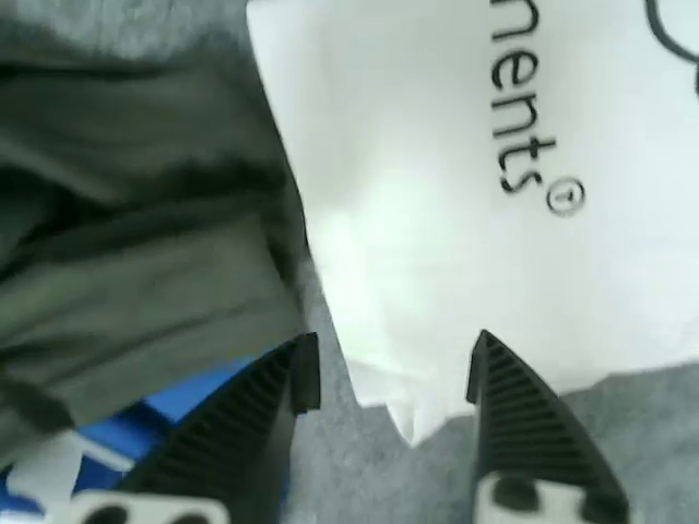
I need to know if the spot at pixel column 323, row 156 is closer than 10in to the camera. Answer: Yes
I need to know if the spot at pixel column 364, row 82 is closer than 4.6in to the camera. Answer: No
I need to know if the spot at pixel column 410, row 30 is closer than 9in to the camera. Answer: Yes
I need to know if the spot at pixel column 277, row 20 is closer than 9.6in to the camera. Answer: Yes
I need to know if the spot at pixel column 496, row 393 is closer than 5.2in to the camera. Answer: Yes
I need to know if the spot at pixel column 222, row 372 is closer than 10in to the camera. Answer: Yes
